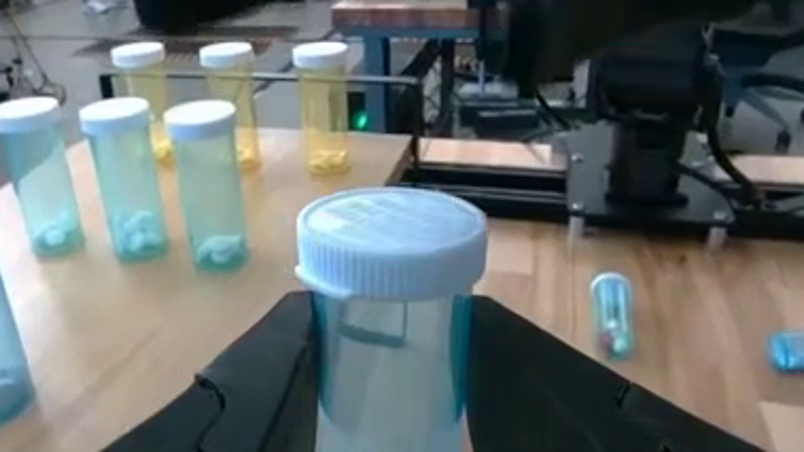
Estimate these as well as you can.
[request] If image x increased to the left instead, would the x of the white cap at (x=391, y=242) minus the x of the light blue medicine bottle at (x=24, y=119) be negative or positive?
[reply] Negative.
[request] If a second camera were placed far out along the first camera's view direction, facing back at it, which object would it see as more distant, the light blue medicine bottle at (x=24, y=119) or the white cap at (x=391, y=242)?
[reply] The white cap.
[request] Leaving out the nearer of the white cap at (x=391, y=242) and the light blue medicine bottle at (x=24, y=119) to the camera, is the light blue medicine bottle at (x=24, y=119) the one left?
[reply] Yes.
[request] Turn the picture a quarter turn clockwise: would the light blue medicine bottle at (x=24, y=119) be below or above the white cap at (x=391, y=242)?
[reply] Above.
